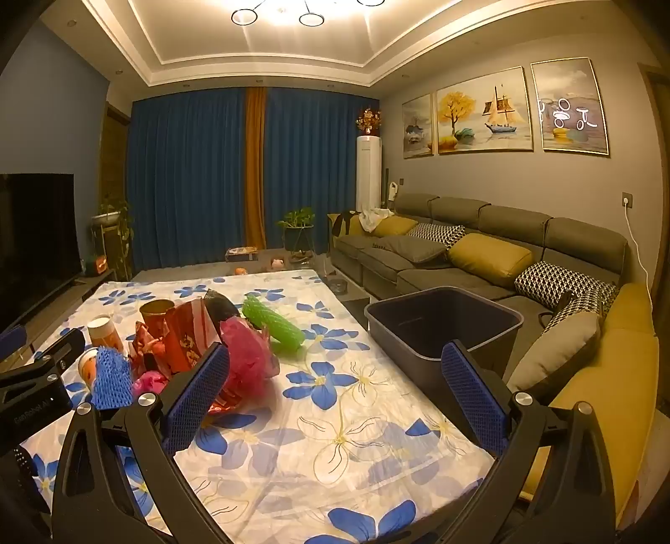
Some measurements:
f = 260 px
Operator: What's the depth to the dark bin at (444, 322)?
a: 0.11 m
b: 0.19 m
c: 0.32 m
d: 0.55 m
Robot: d: 0.55 m
Operator: What's the depth to point (120, 252)?
a: 1.85 m
b: 0.62 m
c: 3.18 m
d: 1.07 m
Robot: a: 1.85 m
Operator: What's the depth to point (418, 264)?
a: 3.94 m
b: 1.87 m
Robot: b: 1.87 m
Operator: What's the depth to point (389, 119)?
a: 0.46 m
b: 0.88 m
c: 1.69 m
d: 3.24 m
Robot: d: 3.24 m
Operator: What's the depth to point (403, 267)?
a: 3.15 m
b: 1.83 m
c: 1.07 m
Robot: b: 1.83 m
Operator: What's the depth to point (256, 281)?
a: 0.76 m
b: 1.23 m
Robot: a: 0.76 m
Operator: How far away from the viewer does point (448, 119) sit?
a: 3.13 m
b: 1.56 m
c: 2.21 m
d: 1.11 m
Robot: c: 2.21 m
Operator: What's the camera's distance to point (534, 132)?
a: 0.62 m
b: 1.35 m
Robot: b: 1.35 m
